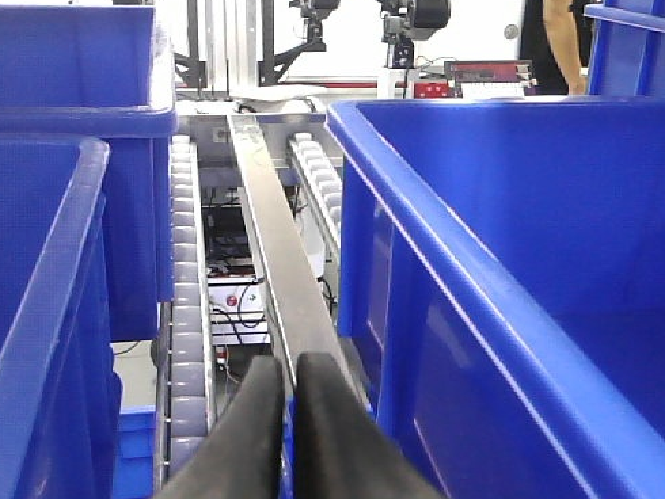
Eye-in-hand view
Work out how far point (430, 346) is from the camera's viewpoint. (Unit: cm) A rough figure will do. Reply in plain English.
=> From the viewpoint of this photo, point (430, 346) is 32 centimetres away.
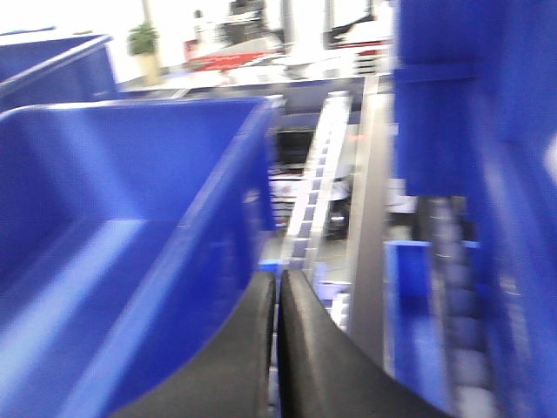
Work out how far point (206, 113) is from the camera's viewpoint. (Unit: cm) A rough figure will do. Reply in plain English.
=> From the viewpoint of this photo, point (206, 113) is 49 centimetres away.
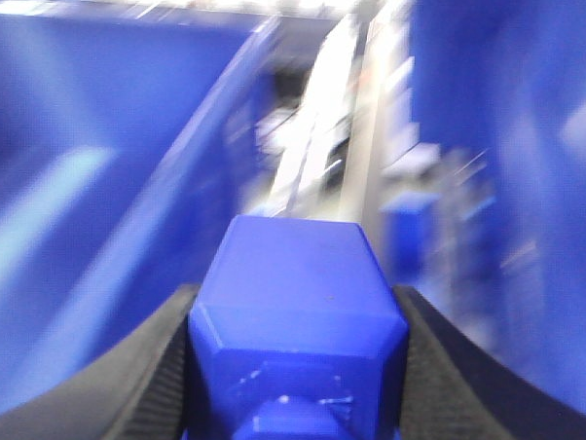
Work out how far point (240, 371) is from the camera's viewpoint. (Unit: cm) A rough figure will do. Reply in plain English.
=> From the viewpoint of this photo, point (240, 371) is 9 centimetres away.
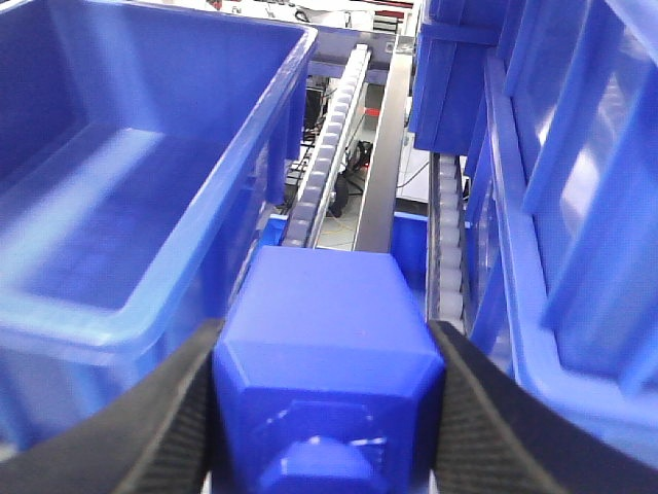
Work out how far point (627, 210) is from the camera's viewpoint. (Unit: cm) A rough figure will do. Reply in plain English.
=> From the viewpoint of this photo, point (627, 210) is 20 centimetres away.
